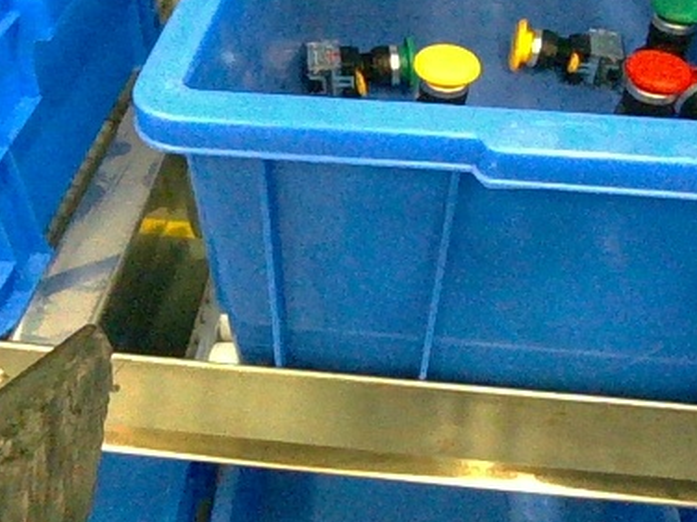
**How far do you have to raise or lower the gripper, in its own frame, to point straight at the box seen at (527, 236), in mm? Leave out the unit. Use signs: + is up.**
-76

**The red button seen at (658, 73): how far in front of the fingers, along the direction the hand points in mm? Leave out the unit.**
374

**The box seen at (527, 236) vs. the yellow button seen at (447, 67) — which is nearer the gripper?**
box

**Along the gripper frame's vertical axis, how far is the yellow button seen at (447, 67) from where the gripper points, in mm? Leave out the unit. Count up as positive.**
-104

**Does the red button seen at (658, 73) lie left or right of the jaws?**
right

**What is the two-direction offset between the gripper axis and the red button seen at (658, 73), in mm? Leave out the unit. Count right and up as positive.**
[199, -103]

